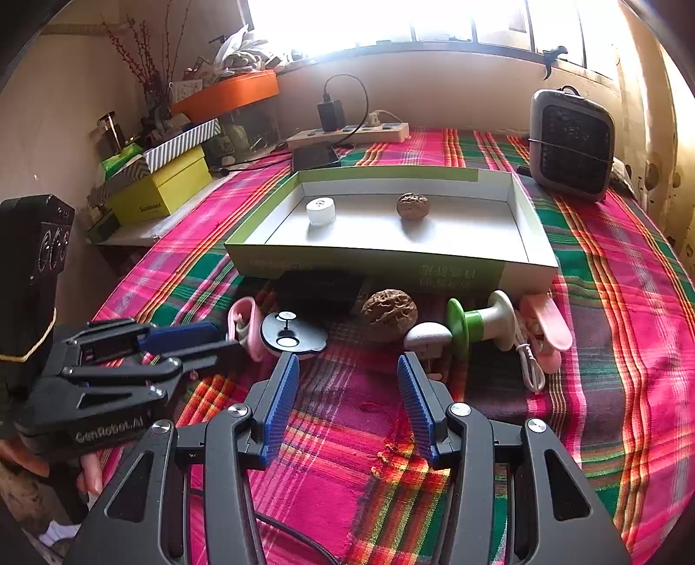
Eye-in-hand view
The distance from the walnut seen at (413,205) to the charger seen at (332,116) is 378 millimetres.
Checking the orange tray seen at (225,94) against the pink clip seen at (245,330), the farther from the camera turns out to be the orange tray.
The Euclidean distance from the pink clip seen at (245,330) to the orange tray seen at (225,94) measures 562 millimetres.
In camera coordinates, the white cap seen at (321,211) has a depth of 243 millimetres.
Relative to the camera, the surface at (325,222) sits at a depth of 252 millimetres.
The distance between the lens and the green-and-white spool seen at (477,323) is 123 millimetres.
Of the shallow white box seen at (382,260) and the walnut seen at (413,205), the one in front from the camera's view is the shallow white box.
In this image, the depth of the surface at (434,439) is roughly 69 millimetres.
